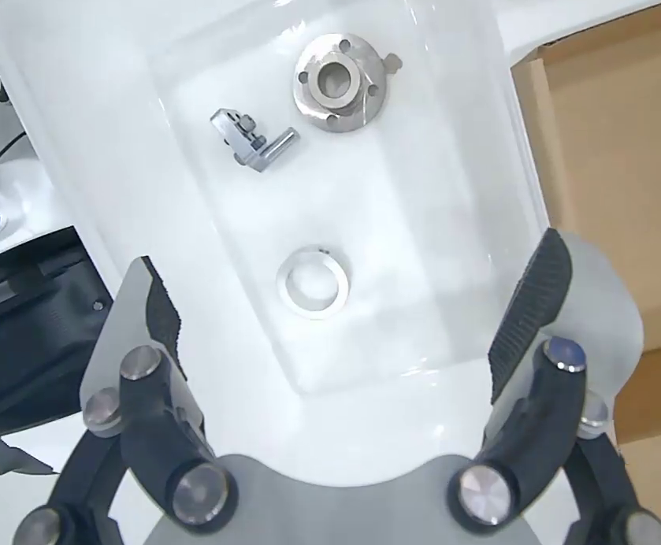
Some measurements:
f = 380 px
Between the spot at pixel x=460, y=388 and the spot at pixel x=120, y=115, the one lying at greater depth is the spot at pixel x=460, y=388.
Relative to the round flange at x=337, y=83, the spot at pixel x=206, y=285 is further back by 7 centimetres.
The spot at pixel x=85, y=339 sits 68 centimetres from the camera.
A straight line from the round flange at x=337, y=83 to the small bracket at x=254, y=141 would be 7 centimetres long.
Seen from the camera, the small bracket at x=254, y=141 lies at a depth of 24 centimetres.
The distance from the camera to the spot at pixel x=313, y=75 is 22 centimetres.
